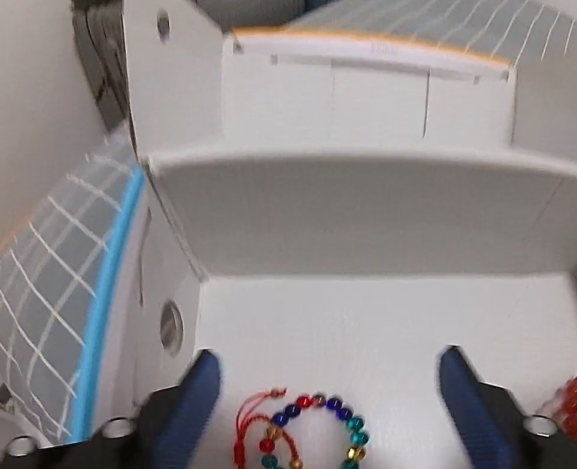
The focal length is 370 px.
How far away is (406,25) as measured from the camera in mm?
644

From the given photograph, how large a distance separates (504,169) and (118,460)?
20.8 cm

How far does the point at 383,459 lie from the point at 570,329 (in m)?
0.185

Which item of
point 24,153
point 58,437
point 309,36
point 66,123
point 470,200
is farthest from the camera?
point 66,123

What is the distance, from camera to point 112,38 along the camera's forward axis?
492 millimetres

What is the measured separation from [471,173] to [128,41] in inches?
7.66

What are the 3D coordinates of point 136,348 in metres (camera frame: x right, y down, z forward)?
(-0.074, 0.053, 0.161)

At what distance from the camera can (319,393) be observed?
21.8 cm

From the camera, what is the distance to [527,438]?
5.9cm

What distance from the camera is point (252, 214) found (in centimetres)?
21.1

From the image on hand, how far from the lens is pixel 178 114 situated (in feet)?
0.756

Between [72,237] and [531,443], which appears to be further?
[72,237]

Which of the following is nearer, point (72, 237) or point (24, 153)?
point (72, 237)

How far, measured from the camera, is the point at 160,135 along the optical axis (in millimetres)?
198

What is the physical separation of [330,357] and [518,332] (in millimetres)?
146

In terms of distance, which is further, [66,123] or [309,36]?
[66,123]

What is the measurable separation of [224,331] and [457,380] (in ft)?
0.612

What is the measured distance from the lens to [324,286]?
26.5 cm

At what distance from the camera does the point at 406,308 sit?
9.89 inches

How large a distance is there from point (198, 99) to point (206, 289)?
0.496 feet

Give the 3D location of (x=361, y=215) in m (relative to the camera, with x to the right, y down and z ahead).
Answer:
(0.042, -0.011, 0.211)

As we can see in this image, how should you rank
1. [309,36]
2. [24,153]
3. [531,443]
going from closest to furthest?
[531,443], [309,36], [24,153]

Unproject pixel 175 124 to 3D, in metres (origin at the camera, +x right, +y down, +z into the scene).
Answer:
(-0.075, -0.072, 0.225)
